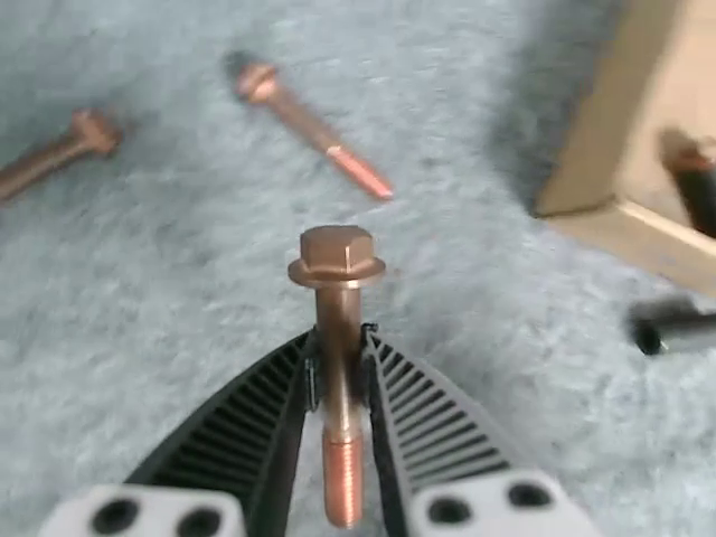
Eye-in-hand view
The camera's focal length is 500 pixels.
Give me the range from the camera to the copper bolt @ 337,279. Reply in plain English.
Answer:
I'd say 11.1 cm.
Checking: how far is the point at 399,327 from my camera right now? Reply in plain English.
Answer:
Depth: 21.7 cm.
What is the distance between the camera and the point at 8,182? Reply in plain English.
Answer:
18.9 cm.
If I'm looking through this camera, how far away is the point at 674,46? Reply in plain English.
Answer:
I'd estimate 17.7 cm.
